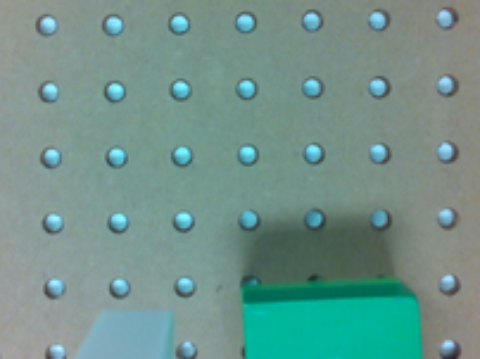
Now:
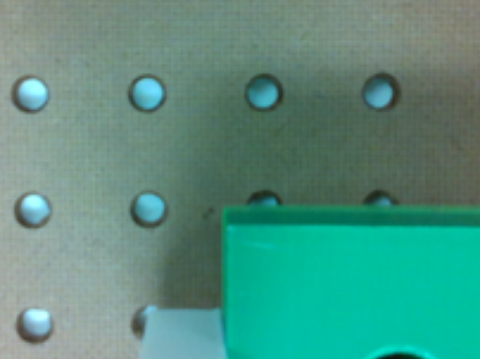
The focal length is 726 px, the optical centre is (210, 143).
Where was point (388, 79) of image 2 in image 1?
[319, 212]
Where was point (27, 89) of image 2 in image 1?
[116, 219]
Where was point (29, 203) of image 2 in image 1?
[117, 283]
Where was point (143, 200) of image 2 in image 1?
[182, 281]
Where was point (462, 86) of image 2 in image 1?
[360, 216]
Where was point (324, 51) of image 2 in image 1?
[282, 197]
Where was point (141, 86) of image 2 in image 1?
[180, 217]
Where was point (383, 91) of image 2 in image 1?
[317, 218]
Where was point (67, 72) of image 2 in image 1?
[139, 210]
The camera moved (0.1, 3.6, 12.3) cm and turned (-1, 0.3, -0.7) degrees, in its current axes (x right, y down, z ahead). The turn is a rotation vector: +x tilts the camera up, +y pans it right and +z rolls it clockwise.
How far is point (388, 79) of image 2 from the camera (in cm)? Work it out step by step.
Match in image 1: (319, 212)
Lens distortion: small
Without the rotation = (319, 212) rotated by (1, -0.3, 0.7) degrees = (314, 200)
Shift in y = 200 − 79 = 121 px
Pixels from centre = 200 − 143 = 57 px
Depth = (focal length × move down − pixels from centre × move ahead) ÷ shift = (726 × 3.6 − 57 × 12.3) ÷ 121 = (2613.6 − 701.1) ÷ 121 = 1912.5 ÷ 121 = 15.8 cm
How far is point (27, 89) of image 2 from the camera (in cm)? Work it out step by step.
Match in image 1: (116, 219)
Lens distortion: small
Without the rotation = (116, 219) rotated by (1, -0.3, 0.7) degrees = (111, 205)
Shift in y = 205 − 89 = 116 px
Pixels from centre = 205 − 143 = 62 px
Depth = (focal length × move down − pixels from centre × move ahead) ÷ shift = (726 × 3.6 − 62 × 12.3) ÷ 116 = (2613.6 − 762.6) ÷ 116 = 1851 ÷ 116 = 16.0 cm
